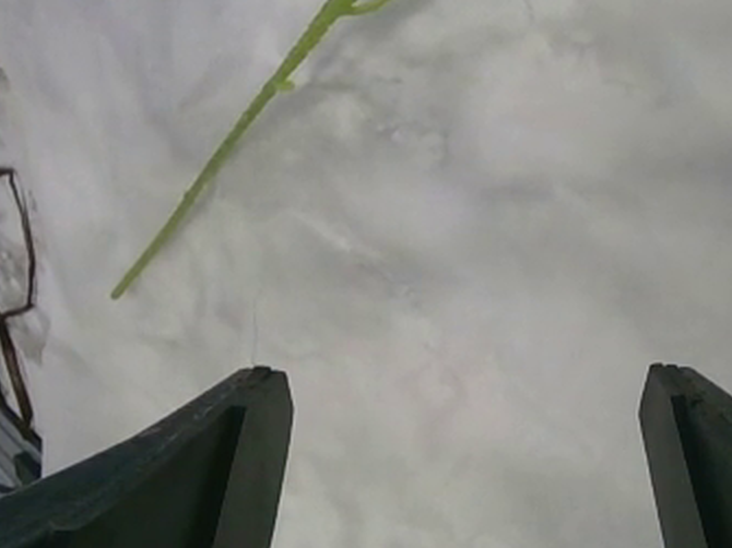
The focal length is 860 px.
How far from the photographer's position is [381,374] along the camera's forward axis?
0.352 metres

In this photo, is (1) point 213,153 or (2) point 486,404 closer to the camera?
(2) point 486,404

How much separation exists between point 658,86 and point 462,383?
0.446 ft

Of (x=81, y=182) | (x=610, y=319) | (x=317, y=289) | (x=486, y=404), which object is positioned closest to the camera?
(x=610, y=319)

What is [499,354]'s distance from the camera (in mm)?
295

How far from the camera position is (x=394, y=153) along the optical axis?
31.7 cm

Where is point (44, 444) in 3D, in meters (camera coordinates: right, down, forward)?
(-0.263, 0.141, 0.754)

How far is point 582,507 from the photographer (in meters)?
0.279

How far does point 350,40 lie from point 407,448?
162mm

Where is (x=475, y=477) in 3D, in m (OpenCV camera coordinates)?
(0.041, 0.076, 0.320)

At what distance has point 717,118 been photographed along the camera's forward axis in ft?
0.694

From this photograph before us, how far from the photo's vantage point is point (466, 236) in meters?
0.296

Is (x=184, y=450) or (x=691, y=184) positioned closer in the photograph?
(x=184, y=450)

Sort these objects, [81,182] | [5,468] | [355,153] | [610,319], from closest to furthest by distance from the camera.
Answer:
[610,319] → [355,153] → [81,182] → [5,468]

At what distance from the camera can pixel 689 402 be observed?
0.118m

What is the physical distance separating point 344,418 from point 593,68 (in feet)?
0.662

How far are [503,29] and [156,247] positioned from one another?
0.287 m

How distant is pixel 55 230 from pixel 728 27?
51.2 centimetres

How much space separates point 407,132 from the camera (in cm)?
30.9

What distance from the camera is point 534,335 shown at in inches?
11.04

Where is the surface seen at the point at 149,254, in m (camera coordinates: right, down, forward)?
(-0.120, -0.011, 0.506)

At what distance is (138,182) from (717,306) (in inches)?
14.00

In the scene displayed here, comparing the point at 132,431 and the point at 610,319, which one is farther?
the point at 132,431
